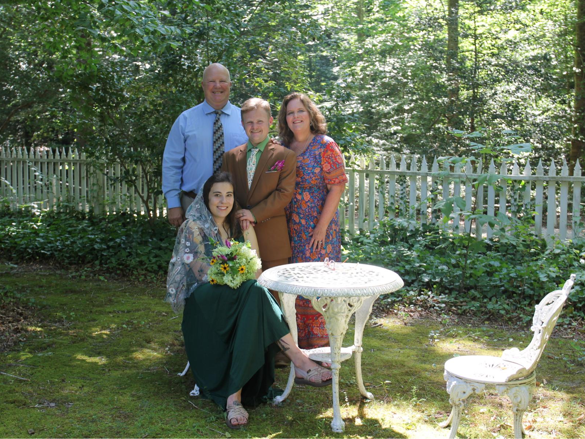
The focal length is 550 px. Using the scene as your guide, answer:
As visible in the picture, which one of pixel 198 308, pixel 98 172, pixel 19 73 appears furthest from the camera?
pixel 19 73

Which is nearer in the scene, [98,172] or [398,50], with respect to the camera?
[98,172]

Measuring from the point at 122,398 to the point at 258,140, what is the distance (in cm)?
174

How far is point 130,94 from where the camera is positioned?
677 centimetres

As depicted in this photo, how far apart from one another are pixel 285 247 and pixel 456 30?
28.2ft

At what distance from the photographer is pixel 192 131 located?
12.9 feet

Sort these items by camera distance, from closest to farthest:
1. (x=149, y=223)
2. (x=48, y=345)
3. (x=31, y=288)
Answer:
1. (x=48, y=345)
2. (x=31, y=288)
3. (x=149, y=223)

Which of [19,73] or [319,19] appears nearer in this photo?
[319,19]

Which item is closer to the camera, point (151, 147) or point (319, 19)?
point (151, 147)

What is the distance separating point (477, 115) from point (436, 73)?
112 cm

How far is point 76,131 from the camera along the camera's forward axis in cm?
734

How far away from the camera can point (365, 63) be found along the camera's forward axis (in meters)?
12.0

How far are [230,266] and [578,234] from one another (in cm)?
467

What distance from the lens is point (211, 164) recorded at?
155 inches

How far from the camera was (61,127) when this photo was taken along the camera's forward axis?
27.2ft

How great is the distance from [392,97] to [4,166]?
25.0ft

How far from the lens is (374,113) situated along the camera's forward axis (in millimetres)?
11534

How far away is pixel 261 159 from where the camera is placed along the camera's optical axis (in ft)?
11.3

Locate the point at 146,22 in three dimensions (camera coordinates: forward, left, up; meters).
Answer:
(4.52, 1.21, 1.64)

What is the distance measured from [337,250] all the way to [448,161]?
6.56 feet

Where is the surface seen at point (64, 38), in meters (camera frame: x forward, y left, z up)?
(5.90, 2.47, 1.96)

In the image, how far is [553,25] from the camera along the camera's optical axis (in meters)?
10.9

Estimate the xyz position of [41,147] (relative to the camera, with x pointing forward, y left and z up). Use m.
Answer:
(13.77, 6.36, 1.82)
